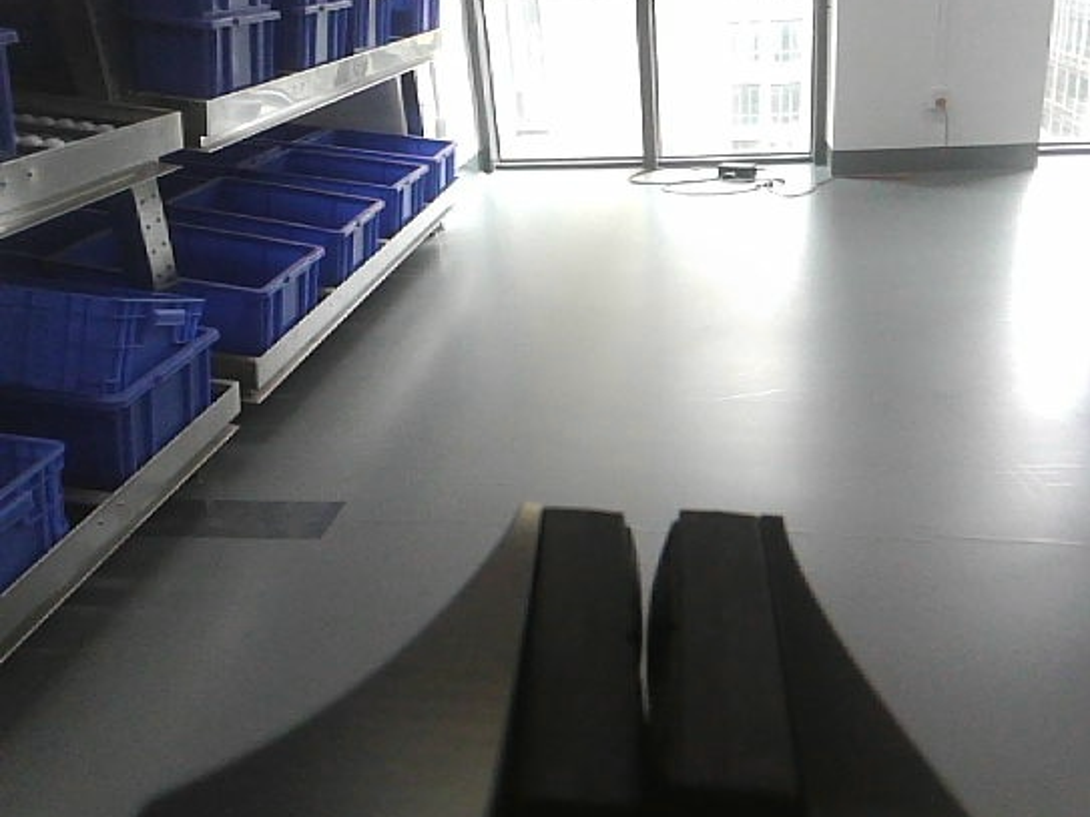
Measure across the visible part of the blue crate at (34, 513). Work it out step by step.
Actual size ≈ 18.4 cm
Edge pixels: (34, 438), (34, 563)
Size in pixels = 563 − 438 = 125 px
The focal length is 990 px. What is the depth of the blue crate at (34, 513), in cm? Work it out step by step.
Depth = focal length × actual size ÷ size in pixels = 990 × 18.4 ÷ 125 = 145.7 cm
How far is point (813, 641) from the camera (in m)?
0.096
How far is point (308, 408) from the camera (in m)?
2.358
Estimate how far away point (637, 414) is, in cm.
233.9
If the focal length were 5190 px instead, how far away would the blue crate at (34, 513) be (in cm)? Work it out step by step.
Depth = focal length × actual size ÷ size in pixels = 5190 × 18.4 ÷ 125 = 764.0 cm
